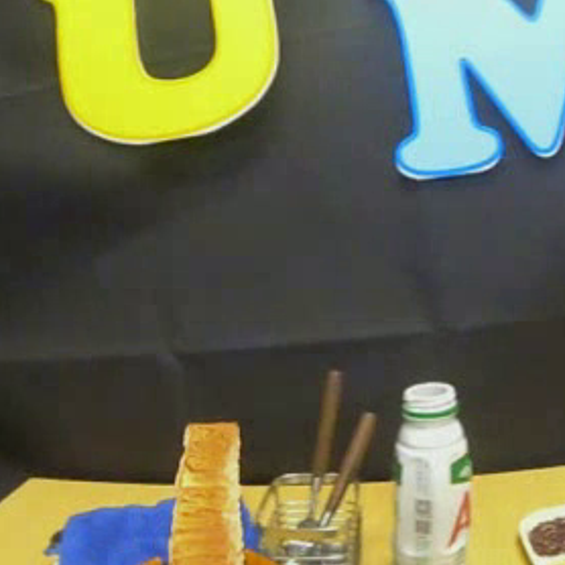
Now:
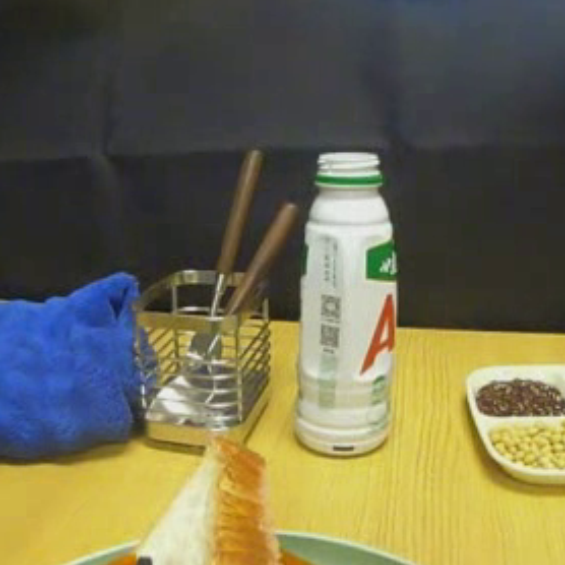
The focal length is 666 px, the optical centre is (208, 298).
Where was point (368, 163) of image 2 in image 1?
[444, 395]
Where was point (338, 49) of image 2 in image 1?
[378, 242]
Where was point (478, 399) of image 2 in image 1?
[531, 541]
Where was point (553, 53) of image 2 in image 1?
out of view
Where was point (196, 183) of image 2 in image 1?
[259, 367]
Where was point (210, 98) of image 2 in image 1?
[265, 290]
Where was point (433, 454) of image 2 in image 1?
out of view
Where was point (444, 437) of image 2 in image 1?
out of view
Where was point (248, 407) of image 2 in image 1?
out of view
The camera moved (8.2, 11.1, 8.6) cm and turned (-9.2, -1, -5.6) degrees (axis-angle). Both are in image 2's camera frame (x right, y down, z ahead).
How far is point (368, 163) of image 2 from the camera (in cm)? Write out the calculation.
Same point in image 1: (444, 395)
Lens distortion: too large to triangulate
Estimated depth ~ 36.7 cm
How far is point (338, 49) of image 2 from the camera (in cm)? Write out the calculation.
Same point in image 1: (378, 242)
Lens distortion: too large to triangulate
Estimated depth ~ 59.4 cm
